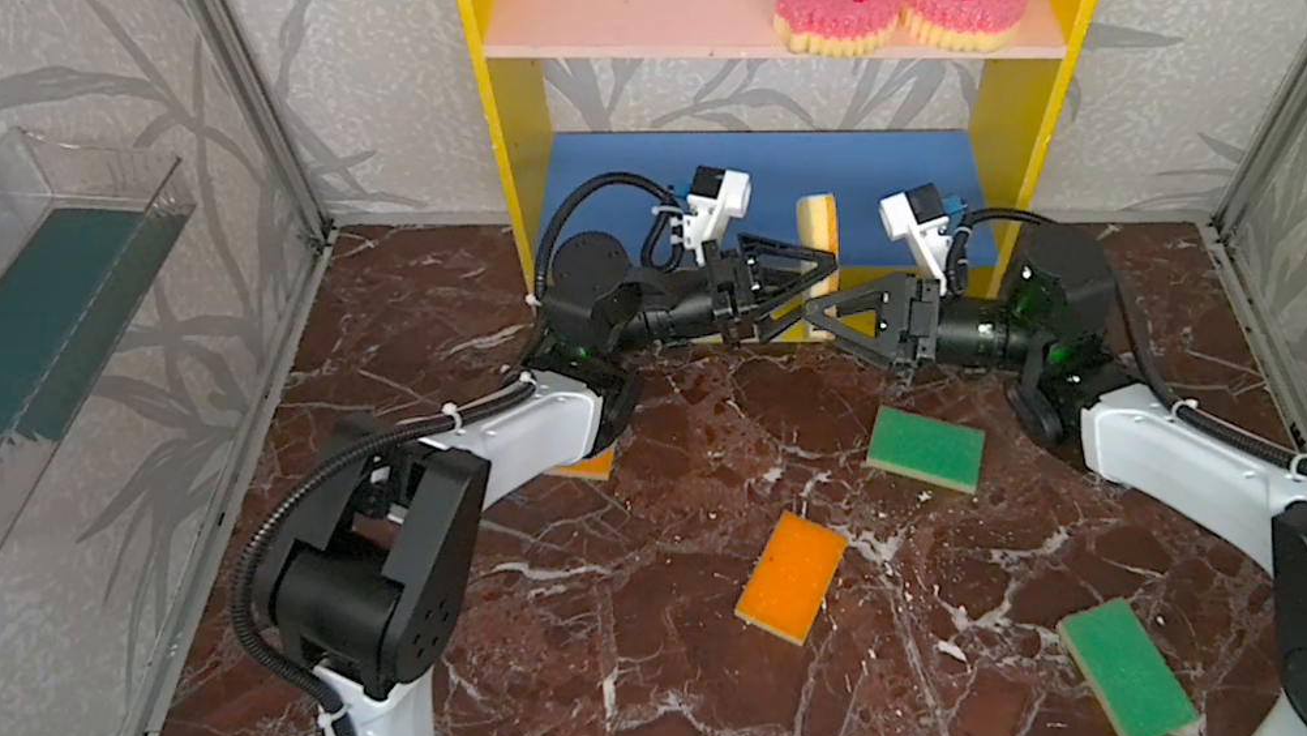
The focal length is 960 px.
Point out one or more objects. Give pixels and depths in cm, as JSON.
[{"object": "dark green tray liner", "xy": [61, 308], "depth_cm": 66.1}]
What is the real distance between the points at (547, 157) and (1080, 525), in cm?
70.5
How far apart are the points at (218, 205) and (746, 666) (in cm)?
75.8
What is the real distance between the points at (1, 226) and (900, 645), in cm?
83.1
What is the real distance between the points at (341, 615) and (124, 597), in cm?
54.5
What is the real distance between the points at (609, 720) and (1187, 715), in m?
0.50
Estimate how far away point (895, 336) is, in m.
0.71
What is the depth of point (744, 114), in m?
1.16
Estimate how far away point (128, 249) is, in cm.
70.6
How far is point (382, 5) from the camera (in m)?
1.04
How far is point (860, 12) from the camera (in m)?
0.77
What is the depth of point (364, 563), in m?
0.52
